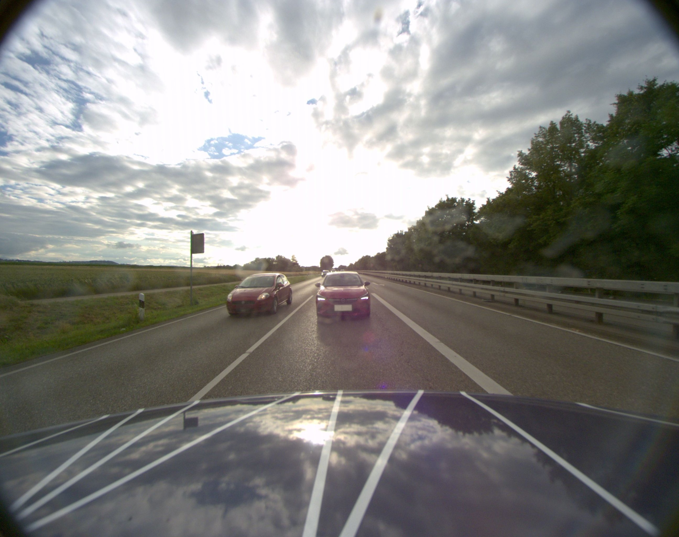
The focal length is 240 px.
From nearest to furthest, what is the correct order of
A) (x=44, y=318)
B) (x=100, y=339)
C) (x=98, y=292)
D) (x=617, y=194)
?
(x=100, y=339), (x=44, y=318), (x=617, y=194), (x=98, y=292)

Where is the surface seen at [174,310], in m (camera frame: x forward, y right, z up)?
(11.44, -7.99, -1.89)

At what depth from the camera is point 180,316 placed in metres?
9.19

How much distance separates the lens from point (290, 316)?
877 cm

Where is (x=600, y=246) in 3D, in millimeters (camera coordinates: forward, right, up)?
(15901, 17300, 1662)

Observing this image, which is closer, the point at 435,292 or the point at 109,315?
the point at 109,315

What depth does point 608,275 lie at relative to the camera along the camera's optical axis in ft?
54.8

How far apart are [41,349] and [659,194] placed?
2354 cm

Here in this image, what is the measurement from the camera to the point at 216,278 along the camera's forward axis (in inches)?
1080

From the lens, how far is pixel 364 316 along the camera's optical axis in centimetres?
725

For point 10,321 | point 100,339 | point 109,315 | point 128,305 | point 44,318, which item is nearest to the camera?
point 100,339

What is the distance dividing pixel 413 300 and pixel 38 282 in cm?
2055

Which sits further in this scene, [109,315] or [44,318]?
[109,315]

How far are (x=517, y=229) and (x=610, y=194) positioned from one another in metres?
8.69

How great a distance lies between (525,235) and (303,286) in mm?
21301

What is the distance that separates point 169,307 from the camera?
12437 mm

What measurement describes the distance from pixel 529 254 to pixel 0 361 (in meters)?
31.5

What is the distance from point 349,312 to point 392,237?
70.2 m

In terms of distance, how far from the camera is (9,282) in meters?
12.6

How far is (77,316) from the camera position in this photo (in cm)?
885

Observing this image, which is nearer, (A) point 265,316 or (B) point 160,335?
(B) point 160,335

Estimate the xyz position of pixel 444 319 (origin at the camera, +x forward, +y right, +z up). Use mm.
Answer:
(7544, 3284, -1518)

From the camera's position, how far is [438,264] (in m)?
46.8
